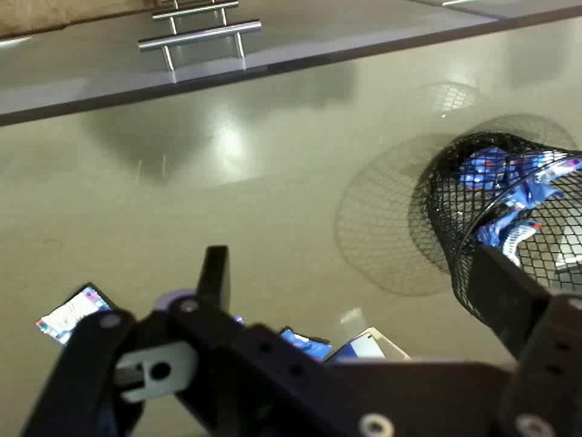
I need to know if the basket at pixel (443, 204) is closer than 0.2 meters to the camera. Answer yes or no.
No.
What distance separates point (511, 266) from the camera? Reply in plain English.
0.142 meters or so.
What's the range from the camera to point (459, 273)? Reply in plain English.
The camera is 0.467 meters from point (459, 273).
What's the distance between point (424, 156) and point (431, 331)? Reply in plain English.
Roughly 0.247 meters in a straight line.
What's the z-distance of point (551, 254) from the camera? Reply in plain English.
0.532 meters or so.
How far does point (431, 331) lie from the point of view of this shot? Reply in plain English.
Approximately 0.571 meters.
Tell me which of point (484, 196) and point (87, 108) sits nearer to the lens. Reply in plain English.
Should be point (87, 108).
